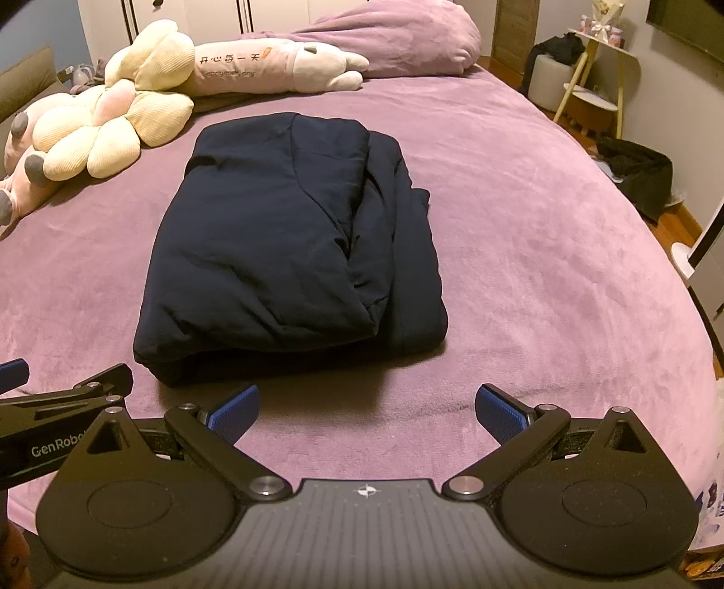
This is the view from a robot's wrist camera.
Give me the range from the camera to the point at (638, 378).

Roughly 24.4 centimeters.

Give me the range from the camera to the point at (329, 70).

Roughly 64.7 centimeters.

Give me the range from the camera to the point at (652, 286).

Roughly 30.9 centimeters.

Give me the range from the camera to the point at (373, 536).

Roughly 4.2 centimeters.

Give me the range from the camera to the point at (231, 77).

Roughly 62.0 centimeters.

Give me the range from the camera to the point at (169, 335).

Roughly 20.3 centimeters.

